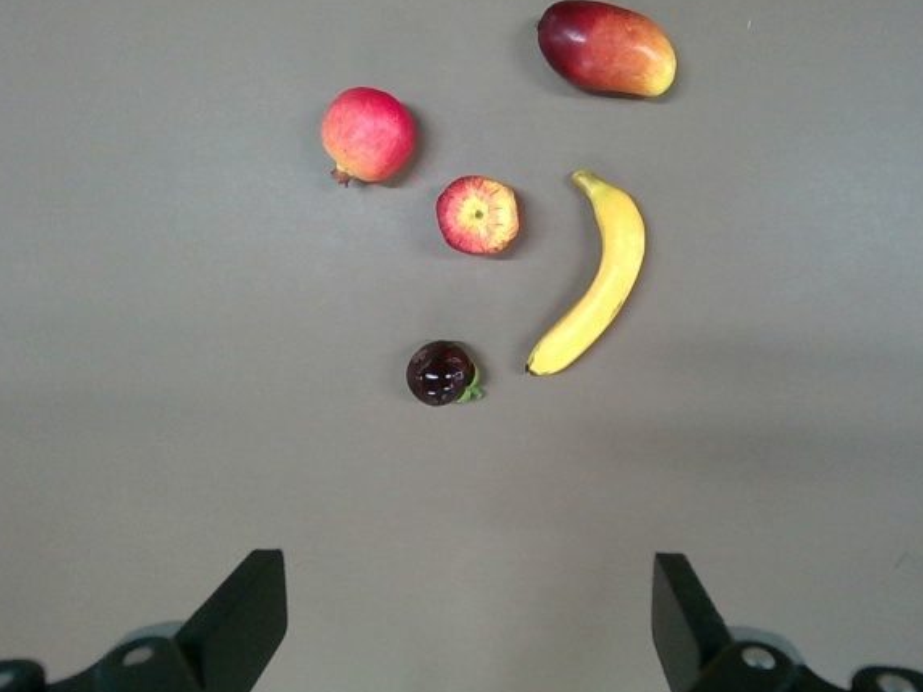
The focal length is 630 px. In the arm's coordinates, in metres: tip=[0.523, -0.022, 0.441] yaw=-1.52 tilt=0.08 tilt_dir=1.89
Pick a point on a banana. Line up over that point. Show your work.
Banana: pixel (622, 229)
Where the gripper would land: (532, 367)
Offset right in the picture ≈ 0.080 m
Offset up in the picture ≈ 0.123 m
Picture right, in the arm's axes = (cos(yaw), sin(yaw)) = (cos(-1.52), sin(-1.52)) = (0.051, -0.999)
Picture up, in the arm's axes = (-sin(yaw), cos(yaw)) = (0.999, 0.051)
Move = offset right × picture right + offset up × picture up = 0.080 × (0.051, -0.999) + 0.123 × (0.999, 0.051) = (0.127, -0.074) m
New position = tip + move = (0.523, -0.022) + (0.127, -0.074) = (0.650, -0.096) m
Distance to move = √(0.127² + (-0.074)²) = 0.147 m
Lined up before the move (within 0.02 m)? 0.147 ≥ 0.02, so no
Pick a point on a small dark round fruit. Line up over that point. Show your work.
Small dark round fruit: pixel (440, 374)
Where the gripper would land: (532, 367)
Offset right in the picture ≈ -0.082 m
Offset up in the picture ≈ -0.002 m
Picture right, in the arm's axes = (cos(yaw), sin(yaw)) = (cos(-1.52), sin(-1.52)) = (0.051, -0.999)
Picture up, in the arm's axes = (-sin(yaw), cos(yaw)) = (0.999, 0.051)
Move = offset right × picture right + offset up × picture up = -0.082 × (0.051, -0.999) + (-0.002) × (0.999, 0.051) = (-0.006, 0.082) m
New position = tip + move = (0.523, -0.022) + (-0.006, 0.082) = (0.517, 0.060) m
Distance to move = √((-0.006)² + 0.082²) = 0.082 m
Lined up before the move (within 0.02 m)? 0.082 ≥ 0.02, so no
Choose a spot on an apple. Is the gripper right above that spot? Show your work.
Apple: pixel (479, 218)
Where the gripper would land: (532, 367)
Offset right in the picture ≈ -0.042 m
Offset up in the picture ≈ 0.133 m
Picture right, in the arm's axes = (cos(yaw), sin(yaw)) = (cos(-1.52), sin(-1.52)) = (0.051, -0.999)
Picture up, in the arm's axes = (-sin(yaw), cos(yaw)) = (0.999, 0.051)
Move = offset right × picture right + offset up × picture up = -0.042 × (0.051, -0.999) + 0.133 × (0.999, 0.051) = (0.131, 0.049) m
New position = tip + move = (0.523, -0.022) + (0.131, 0.049) = (0.654, 0.027) m
Distance to move = √(0.131² + 0.049²) = 0.140 m
Lined up (within 0.02 m)? 0.140 ≥ 0.02, so no
